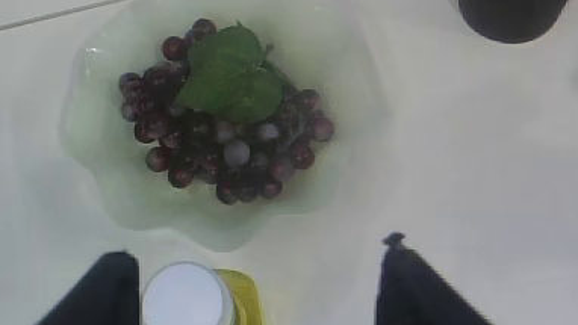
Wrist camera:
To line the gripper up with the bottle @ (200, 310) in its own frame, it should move 2.2 cm left and 13.0 cm down.
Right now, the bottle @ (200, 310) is 22.1 cm from the gripper tips.
